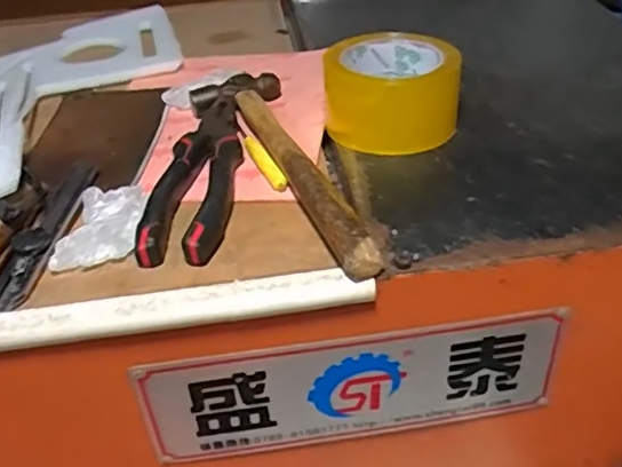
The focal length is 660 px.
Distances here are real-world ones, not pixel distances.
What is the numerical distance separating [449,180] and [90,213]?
0.807 feet

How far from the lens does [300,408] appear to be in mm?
439

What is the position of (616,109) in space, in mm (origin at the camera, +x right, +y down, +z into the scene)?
(255, -104, 536)

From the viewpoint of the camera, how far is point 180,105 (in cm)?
58.5

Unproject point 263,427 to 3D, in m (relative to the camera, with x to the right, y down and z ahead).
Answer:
(-0.032, 0.131, 0.446)

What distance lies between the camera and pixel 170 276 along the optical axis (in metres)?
0.403

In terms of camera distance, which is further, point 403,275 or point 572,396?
point 572,396

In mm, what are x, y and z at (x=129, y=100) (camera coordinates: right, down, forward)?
(-162, -119, 595)

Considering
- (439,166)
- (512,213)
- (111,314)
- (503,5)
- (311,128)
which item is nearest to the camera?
(111,314)

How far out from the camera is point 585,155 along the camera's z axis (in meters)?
0.479

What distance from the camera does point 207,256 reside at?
40.7cm

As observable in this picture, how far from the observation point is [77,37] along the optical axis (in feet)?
2.427

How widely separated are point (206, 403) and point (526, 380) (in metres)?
0.220

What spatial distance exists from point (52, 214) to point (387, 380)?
24.9cm

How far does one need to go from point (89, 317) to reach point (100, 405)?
8.2cm

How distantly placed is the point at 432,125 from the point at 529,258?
15.5 centimetres

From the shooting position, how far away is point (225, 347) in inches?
15.69

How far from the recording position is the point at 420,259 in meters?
0.389

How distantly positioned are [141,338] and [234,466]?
0.477 ft

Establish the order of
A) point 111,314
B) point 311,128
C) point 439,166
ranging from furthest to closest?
point 311,128 → point 439,166 → point 111,314

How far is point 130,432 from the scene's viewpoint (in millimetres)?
449

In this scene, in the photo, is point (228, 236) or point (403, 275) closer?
point (403, 275)

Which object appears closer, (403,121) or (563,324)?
(563,324)
